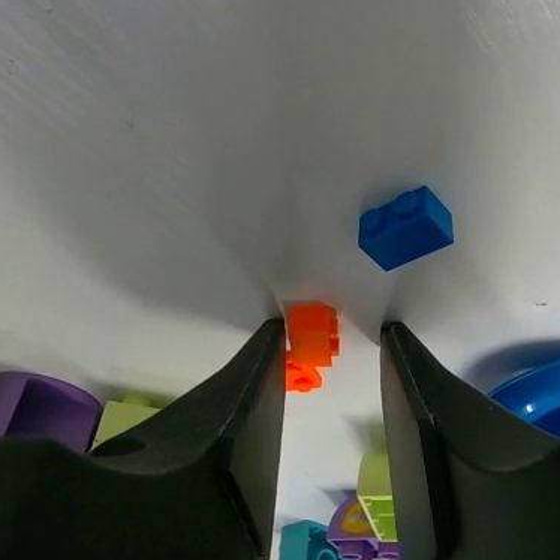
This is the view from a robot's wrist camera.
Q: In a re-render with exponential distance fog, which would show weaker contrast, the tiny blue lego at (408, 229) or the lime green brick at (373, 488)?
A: the lime green brick
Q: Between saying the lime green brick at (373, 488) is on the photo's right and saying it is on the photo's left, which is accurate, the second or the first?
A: the first
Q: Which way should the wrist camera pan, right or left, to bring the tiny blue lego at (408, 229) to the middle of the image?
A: right
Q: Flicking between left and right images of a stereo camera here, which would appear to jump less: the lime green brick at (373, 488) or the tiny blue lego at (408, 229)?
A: the lime green brick
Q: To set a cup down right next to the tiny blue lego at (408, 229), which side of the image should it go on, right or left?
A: right
